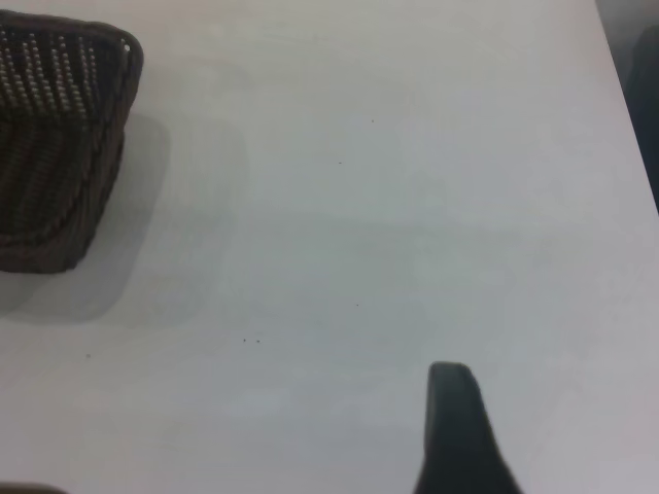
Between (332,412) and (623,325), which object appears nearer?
(332,412)

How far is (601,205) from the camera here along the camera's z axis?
53.9 cm

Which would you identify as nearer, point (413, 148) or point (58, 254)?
point (58, 254)

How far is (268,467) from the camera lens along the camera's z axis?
41.3 cm

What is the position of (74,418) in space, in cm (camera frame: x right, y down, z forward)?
(-16.7, 11.2, 42.3)

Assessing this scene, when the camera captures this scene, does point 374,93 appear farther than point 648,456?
Yes

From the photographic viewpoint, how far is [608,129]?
0.585 meters

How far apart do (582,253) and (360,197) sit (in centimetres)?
18.5

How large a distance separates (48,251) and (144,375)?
11.2 centimetres

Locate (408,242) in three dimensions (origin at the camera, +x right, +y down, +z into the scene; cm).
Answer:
(6.9, -0.8, 50.9)

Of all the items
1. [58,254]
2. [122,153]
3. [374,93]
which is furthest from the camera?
[374,93]

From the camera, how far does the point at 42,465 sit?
0.407 metres

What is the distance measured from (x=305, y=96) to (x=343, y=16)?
119 millimetres

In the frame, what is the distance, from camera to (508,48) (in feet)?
2.080

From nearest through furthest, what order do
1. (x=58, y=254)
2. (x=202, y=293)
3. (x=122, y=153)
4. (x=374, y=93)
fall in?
(x=58, y=254), (x=202, y=293), (x=122, y=153), (x=374, y=93)

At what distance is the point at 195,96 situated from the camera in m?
0.579

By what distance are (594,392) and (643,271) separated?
0.391 ft

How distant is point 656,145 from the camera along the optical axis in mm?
718

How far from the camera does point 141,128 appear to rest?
55.6 centimetres

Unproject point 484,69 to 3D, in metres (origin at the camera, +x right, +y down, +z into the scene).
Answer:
(0.157, -0.179, 0.617)

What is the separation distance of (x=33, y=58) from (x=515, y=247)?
0.411 metres

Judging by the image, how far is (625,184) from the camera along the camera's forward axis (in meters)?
0.552

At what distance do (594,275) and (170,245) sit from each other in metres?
0.337
